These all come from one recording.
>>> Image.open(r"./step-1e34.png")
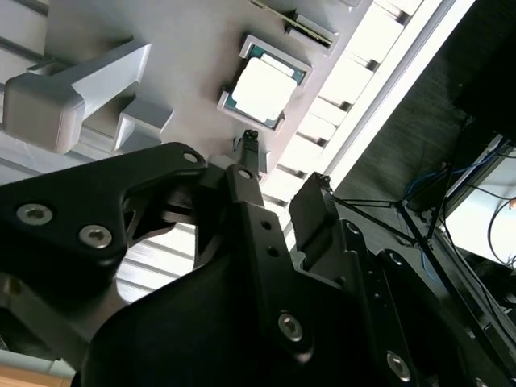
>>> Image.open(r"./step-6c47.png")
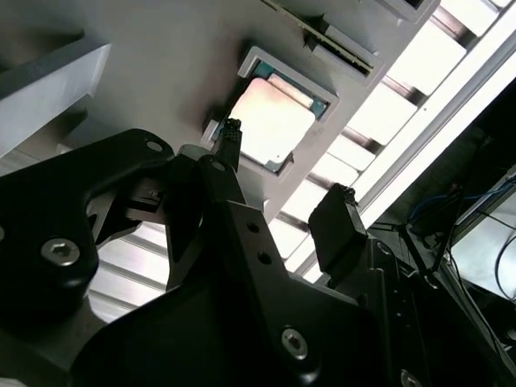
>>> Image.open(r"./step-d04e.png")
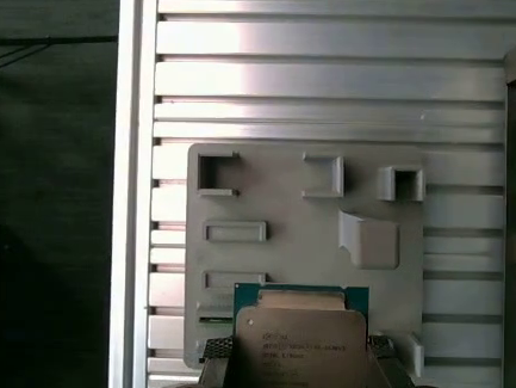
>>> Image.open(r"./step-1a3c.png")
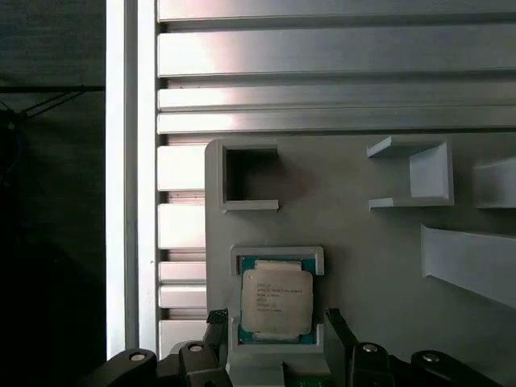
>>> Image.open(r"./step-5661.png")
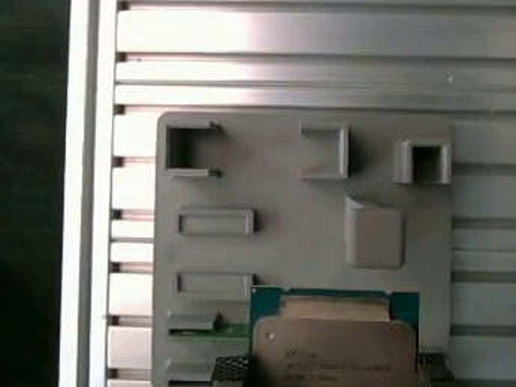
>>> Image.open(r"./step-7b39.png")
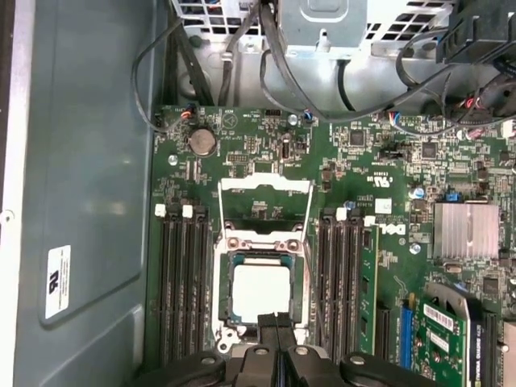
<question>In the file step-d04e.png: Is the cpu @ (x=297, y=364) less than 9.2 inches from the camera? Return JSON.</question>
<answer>{"estimate": true}</answer>
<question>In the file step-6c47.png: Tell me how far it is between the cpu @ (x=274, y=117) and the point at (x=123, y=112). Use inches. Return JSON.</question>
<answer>{"estimate_in": 3.7}</answer>
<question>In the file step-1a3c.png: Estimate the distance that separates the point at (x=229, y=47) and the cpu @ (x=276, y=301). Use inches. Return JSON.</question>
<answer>{"estimate_in": 6.8}</answer>
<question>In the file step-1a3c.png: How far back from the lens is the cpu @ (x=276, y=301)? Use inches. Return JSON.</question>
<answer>{"estimate_in": 7.6}</answer>
